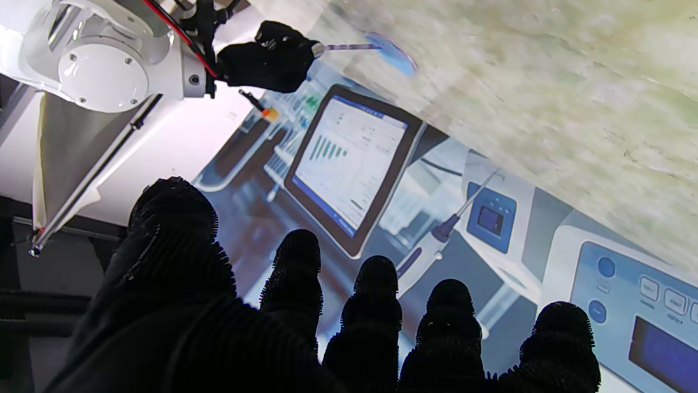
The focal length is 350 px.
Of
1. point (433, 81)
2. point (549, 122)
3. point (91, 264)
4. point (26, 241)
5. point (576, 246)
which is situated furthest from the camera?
point (91, 264)

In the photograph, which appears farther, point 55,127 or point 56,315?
point 56,315

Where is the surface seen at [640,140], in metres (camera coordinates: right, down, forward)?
(0.218, -0.042, 0.254)

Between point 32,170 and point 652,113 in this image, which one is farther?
point 32,170

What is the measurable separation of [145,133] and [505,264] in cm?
141.6

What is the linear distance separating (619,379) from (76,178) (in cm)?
176.9

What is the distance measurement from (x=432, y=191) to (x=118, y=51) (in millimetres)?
615

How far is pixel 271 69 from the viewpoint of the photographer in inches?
16.80

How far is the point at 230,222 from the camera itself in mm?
1129

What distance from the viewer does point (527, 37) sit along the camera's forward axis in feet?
0.767

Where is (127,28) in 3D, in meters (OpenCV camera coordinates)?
(-0.223, -0.169, 0.349)

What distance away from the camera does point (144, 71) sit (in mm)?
363

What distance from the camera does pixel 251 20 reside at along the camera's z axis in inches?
57.24

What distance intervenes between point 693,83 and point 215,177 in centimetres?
126.9

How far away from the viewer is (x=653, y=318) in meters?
0.502

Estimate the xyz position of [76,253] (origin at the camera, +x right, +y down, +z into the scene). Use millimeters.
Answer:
(-2513, 528, 3230)

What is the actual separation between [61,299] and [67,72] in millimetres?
3048

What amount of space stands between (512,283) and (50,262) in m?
3.605

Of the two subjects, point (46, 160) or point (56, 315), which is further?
point (56, 315)

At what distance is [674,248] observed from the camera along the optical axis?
0.409 metres

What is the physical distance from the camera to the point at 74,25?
328 mm

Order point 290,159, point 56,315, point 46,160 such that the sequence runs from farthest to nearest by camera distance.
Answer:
point 56,315
point 46,160
point 290,159

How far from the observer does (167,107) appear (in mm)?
1434
